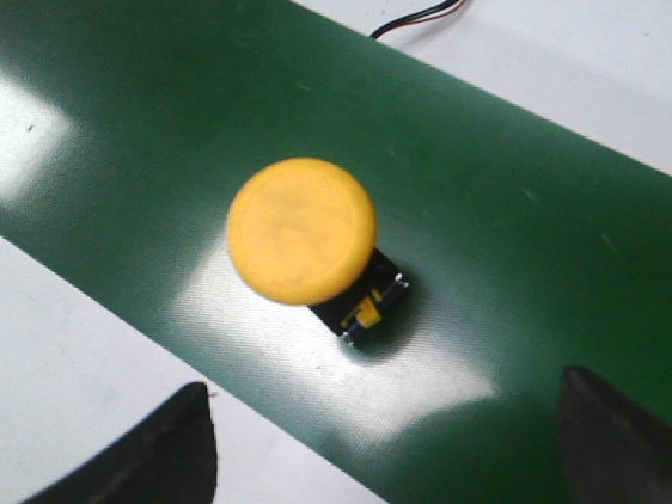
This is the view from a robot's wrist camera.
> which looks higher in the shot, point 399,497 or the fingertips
The fingertips are higher in the shot.
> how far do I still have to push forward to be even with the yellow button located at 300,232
3.6 cm along the approach axis.
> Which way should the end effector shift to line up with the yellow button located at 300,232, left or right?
I'd say left.
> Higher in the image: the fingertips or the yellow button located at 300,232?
In the image, the yellow button located at 300,232 appears higher than the fingertips.
